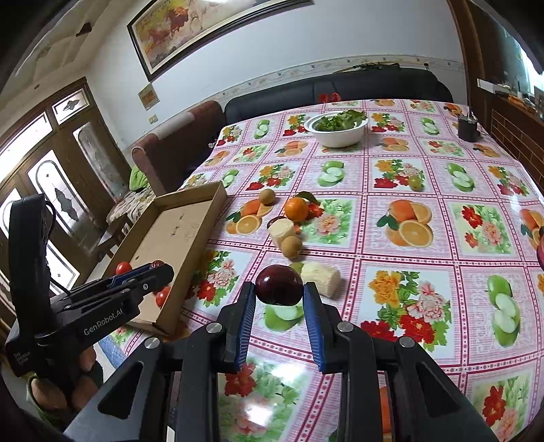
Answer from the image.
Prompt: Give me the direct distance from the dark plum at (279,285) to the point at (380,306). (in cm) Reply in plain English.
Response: In the real scene, the dark plum at (279,285) and the point at (380,306) are separated by 12.1 centimetres, point to point.

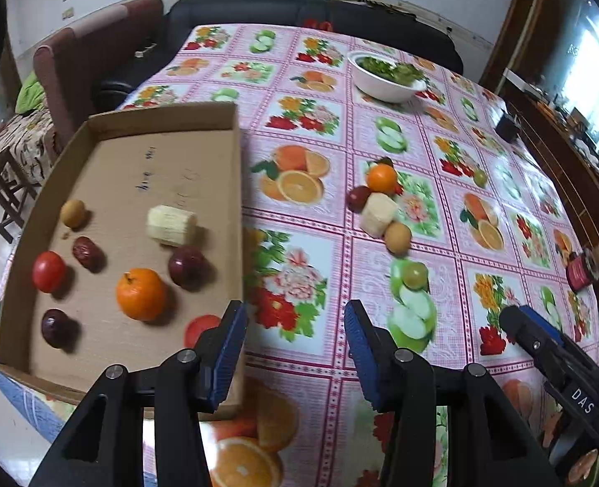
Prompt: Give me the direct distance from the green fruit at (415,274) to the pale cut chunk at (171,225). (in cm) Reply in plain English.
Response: In the real scene, the green fruit at (415,274) and the pale cut chunk at (171,225) are separated by 19.4 centimetres, point to point.

